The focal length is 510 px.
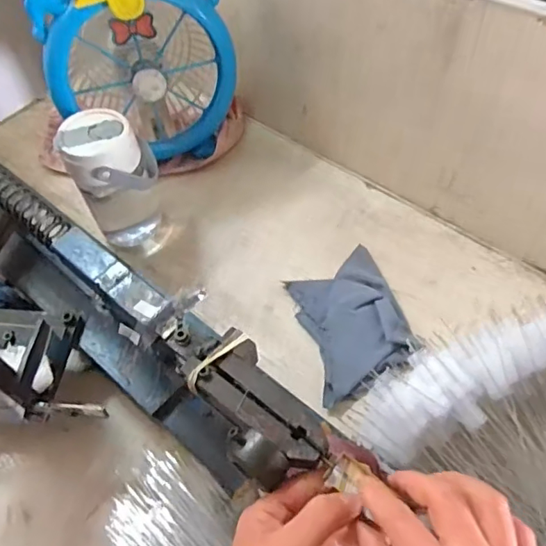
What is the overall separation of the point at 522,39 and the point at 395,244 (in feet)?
0.854

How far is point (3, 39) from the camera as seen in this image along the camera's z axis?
1121 mm

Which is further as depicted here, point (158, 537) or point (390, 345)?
point (390, 345)

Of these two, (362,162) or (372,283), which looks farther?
(362,162)

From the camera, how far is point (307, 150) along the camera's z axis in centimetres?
74.4

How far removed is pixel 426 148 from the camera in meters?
0.608

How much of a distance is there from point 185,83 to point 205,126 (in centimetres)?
8.1

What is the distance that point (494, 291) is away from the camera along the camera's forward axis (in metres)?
0.584

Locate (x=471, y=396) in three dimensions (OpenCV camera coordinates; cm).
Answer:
(17.4, 10.8, 44.7)

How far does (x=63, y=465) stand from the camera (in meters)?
0.511

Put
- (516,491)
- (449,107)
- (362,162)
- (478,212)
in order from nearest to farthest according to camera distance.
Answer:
(516,491), (449,107), (478,212), (362,162)

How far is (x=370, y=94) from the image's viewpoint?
615 millimetres

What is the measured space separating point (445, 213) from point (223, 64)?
343 mm

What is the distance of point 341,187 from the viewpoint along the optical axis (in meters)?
0.696

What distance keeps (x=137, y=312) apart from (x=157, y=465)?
0.602 feet

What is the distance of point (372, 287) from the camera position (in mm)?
588

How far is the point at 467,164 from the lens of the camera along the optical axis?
58.4 cm

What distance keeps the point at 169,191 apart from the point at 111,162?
0.562ft

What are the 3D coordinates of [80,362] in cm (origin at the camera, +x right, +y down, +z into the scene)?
(-21.0, 9.8, 55.6)

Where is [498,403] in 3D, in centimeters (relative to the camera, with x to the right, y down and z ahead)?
(20.0, 11.6, 45.2)

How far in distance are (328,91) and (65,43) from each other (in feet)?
1.044

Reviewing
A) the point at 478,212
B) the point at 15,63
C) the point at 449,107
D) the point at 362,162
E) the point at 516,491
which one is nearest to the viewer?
the point at 516,491

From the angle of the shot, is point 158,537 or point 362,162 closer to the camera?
point 158,537
